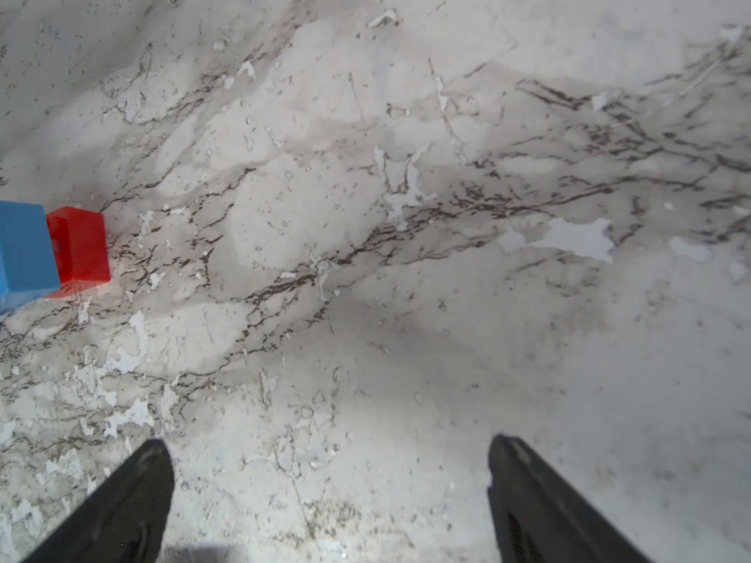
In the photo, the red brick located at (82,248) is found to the left of the gripper.
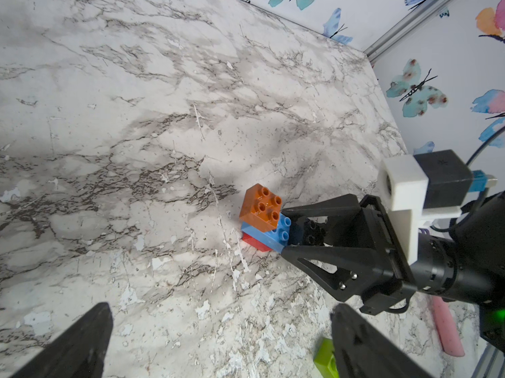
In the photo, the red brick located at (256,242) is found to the right of the gripper.
